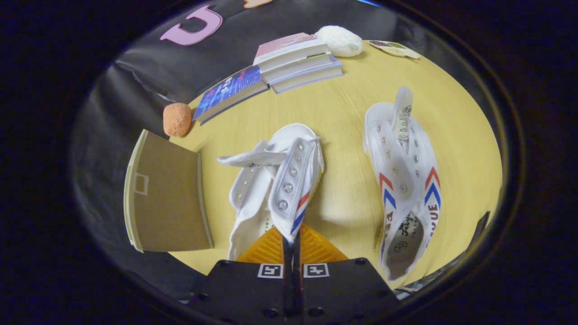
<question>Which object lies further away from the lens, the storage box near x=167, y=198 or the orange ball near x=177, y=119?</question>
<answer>orange ball</answer>
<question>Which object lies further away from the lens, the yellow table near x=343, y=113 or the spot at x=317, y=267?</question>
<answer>yellow table near x=343, y=113</answer>
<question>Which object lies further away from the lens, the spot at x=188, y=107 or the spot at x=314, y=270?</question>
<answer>spot at x=188, y=107</answer>
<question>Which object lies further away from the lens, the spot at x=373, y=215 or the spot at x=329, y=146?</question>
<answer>spot at x=329, y=146</answer>
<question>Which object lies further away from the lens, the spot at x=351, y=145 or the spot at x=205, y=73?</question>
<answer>spot at x=205, y=73</answer>
